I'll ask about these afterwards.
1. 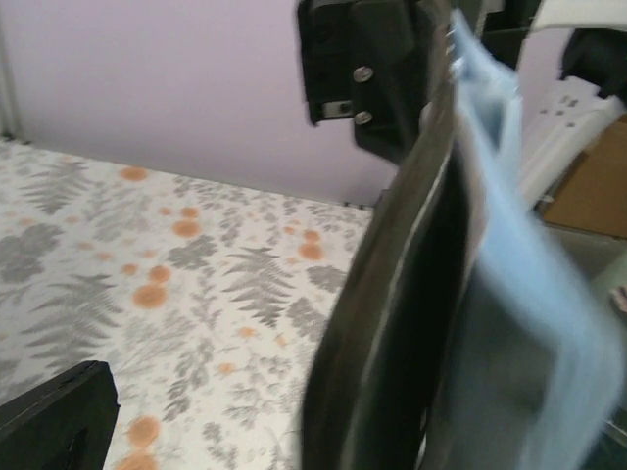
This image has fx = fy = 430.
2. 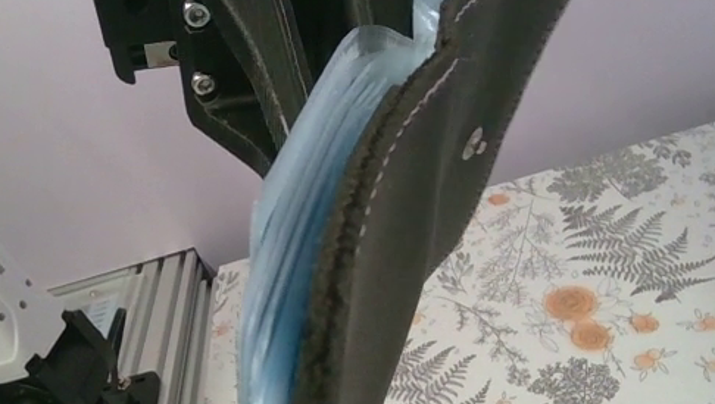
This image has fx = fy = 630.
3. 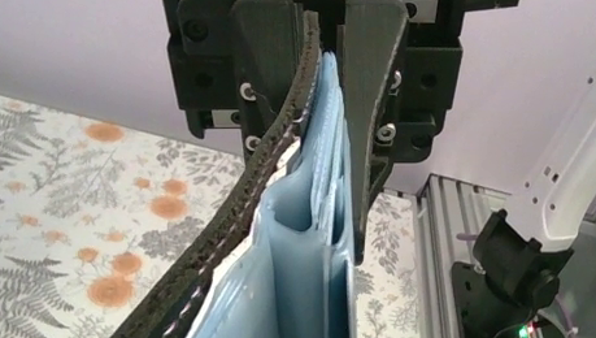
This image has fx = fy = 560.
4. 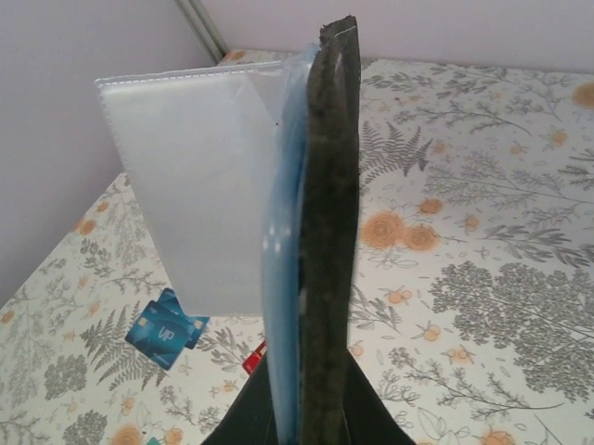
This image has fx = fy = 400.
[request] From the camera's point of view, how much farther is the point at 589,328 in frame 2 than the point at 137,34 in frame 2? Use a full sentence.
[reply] The point at 589,328 in frame 2 is more remote from the camera than the point at 137,34 in frame 2 by 337 mm.
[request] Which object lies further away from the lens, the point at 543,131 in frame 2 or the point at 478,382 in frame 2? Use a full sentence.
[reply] Looking at the point at 543,131 in frame 2 and the point at 478,382 in frame 2, the one further back is the point at 543,131 in frame 2.
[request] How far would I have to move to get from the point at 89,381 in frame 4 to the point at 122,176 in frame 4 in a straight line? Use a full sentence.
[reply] The 3D distance between the point at 89,381 in frame 4 and the point at 122,176 in frame 4 comes to 337 mm.
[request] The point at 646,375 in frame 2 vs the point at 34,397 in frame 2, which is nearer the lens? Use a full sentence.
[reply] Checking the point at 646,375 in frame 2 against the point at 34,397 in frame 2, the one with less depth is the point at 34,397 in frame 2.
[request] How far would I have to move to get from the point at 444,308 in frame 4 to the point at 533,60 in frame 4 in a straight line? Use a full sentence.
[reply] The distance separating the point at 444,308 in frame 4 and the point at 533,60 in frame 4 is roughly 321 mm.
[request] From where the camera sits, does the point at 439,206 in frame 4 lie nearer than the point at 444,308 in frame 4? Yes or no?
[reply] No.
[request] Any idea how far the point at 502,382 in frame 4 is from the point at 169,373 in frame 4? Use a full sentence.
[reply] The point at 502,382 in frame 4 and the point at 169,373 in frame 4 are 322 mm apart.
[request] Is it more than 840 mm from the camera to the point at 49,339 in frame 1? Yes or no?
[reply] No.
